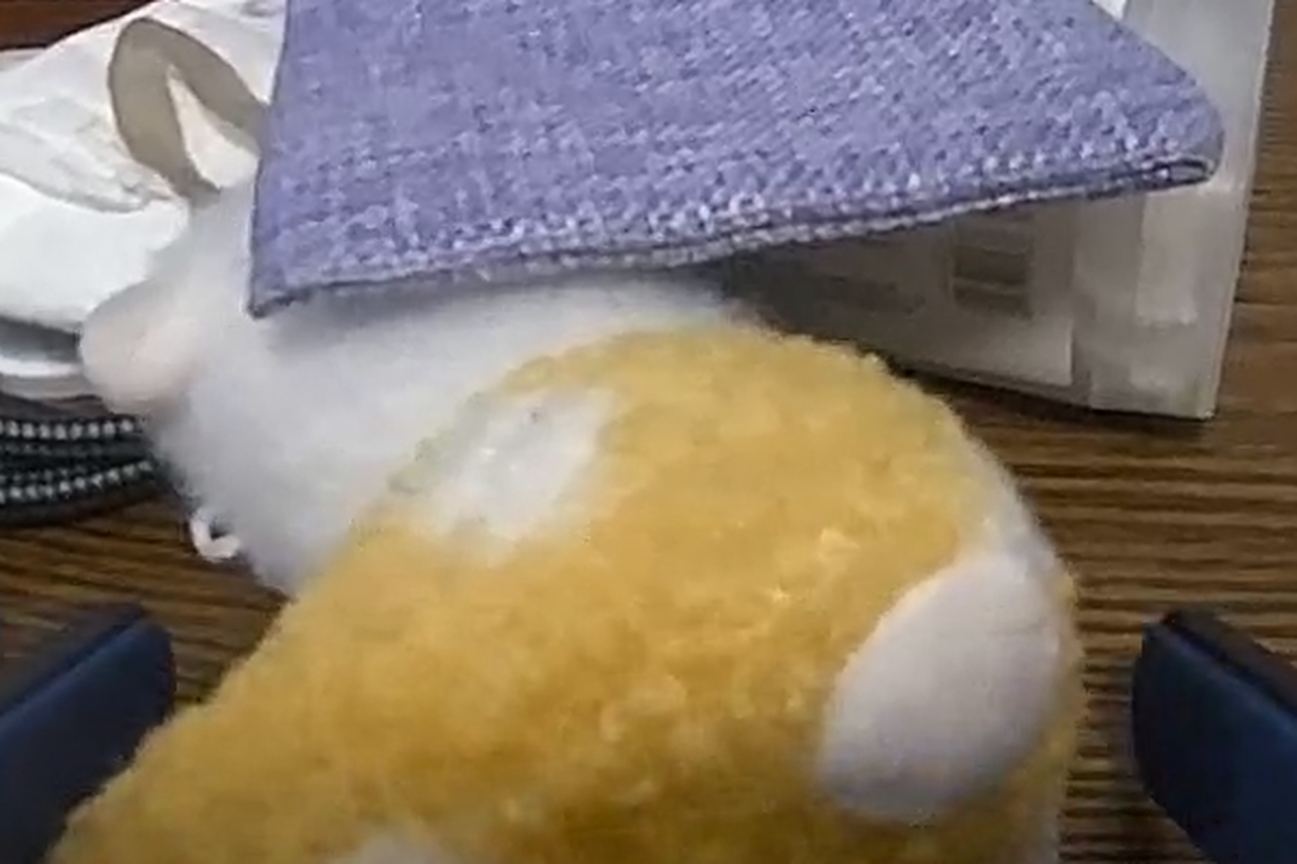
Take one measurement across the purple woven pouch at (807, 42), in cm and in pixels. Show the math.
Real size ≈ 9.9 cm
Edge pixels: (273, 86), (1121, 17)
Size in the image = √((1121 - 273)² + (86 - 17)²) = 851 px
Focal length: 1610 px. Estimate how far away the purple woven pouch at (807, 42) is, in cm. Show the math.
Distance from the camera = focal length · real size / size in the image = 1610 · 9.9 / 851 = 18.7 cm
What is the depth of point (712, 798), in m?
0.111
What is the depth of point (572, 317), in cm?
14.9
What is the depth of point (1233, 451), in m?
0.200
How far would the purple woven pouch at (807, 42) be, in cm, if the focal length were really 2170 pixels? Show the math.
Distance from the camera = focal length · real size / size in the image = 2170 · 9.9 / 851 = 25.2 cm
